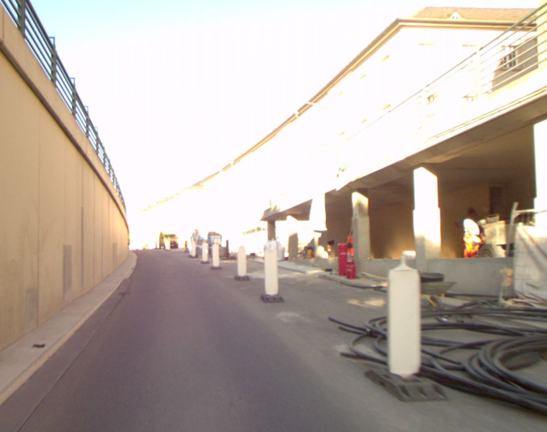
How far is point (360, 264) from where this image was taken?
16.9 metres

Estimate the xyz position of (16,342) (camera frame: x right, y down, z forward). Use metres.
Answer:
(-3.68, 1.80, 5.85)

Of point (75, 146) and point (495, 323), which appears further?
point (75, 146)

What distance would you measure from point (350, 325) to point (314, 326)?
67 centimetres

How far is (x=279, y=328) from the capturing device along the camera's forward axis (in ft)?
27.2

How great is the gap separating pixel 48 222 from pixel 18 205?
1.74 m

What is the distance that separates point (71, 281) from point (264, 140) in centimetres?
5394

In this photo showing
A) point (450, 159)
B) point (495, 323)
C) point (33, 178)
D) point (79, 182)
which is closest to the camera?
point (33, 178)

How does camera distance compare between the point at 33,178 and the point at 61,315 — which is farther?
the point at 61,315

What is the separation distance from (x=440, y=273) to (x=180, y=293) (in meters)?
6.73

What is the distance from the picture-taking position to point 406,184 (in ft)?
54.9

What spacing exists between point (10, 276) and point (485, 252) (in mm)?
11580

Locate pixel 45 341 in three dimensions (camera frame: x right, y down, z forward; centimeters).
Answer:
(-352, 193, 641)

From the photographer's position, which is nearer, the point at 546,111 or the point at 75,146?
the point at 546,111

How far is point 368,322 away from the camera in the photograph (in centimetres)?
895

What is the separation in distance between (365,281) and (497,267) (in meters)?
5.52

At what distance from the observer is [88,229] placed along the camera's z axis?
11.8m

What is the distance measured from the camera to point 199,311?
991cm

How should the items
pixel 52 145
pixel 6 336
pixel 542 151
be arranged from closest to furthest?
1. pixel 6 336
2. pixel 52 145
3. pixel 542 151

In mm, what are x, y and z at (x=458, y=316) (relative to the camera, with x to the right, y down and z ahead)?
(3258, 1901, 9331)

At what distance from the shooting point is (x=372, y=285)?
14.5 metres

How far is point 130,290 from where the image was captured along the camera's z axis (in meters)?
13.7

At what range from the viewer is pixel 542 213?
9.35 metres
